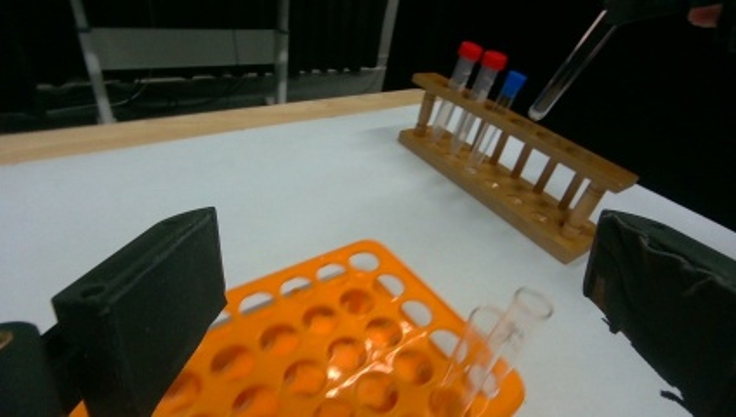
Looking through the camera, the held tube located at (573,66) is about 27.7cm away.
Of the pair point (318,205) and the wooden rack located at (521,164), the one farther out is the wooden rack located at (521,164).
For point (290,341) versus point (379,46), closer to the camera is point (290,341).
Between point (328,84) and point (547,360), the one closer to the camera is point (547,360).
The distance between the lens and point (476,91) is 38.0cm.
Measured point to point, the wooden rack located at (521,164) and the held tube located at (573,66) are 14.2cm apart.
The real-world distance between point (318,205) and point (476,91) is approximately 19.7cm.
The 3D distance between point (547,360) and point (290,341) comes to 17.5cm.
